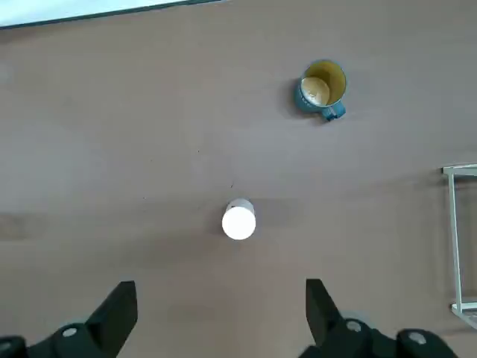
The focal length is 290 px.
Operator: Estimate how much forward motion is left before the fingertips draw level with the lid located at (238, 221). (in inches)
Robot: 13.1 in
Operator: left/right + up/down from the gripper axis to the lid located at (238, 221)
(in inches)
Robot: 0.2 in right / 2.1 in down
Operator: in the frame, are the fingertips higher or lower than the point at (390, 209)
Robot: Lower
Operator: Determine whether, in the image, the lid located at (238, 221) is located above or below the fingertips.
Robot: Above
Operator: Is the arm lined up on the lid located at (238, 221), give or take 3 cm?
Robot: Nope
